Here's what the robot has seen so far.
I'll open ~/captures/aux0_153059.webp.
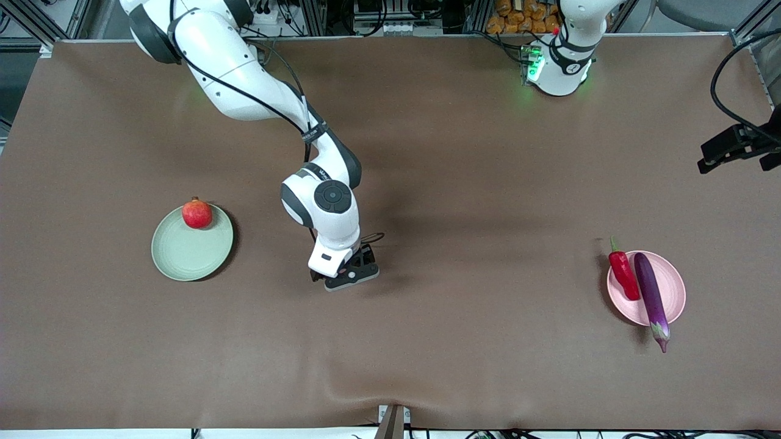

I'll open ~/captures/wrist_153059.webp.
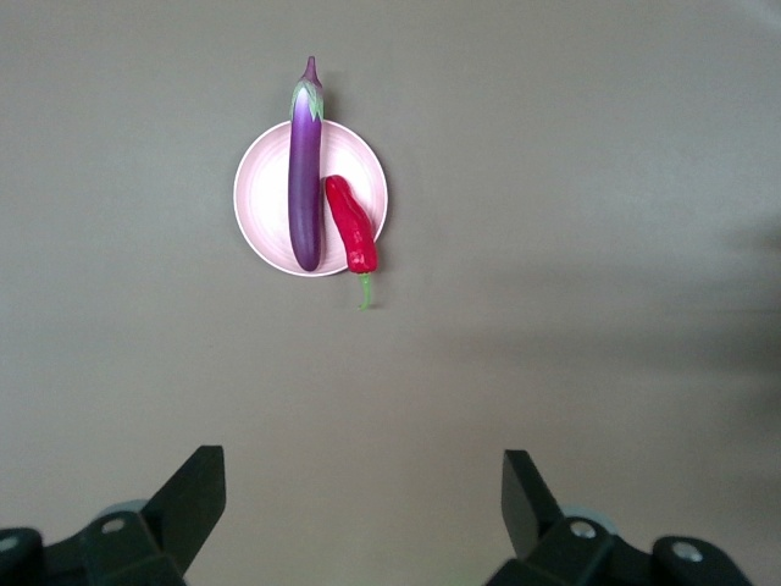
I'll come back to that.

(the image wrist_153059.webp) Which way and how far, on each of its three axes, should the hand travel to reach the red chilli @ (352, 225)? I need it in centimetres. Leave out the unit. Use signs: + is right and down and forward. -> -4.3, -11.5, 43.1
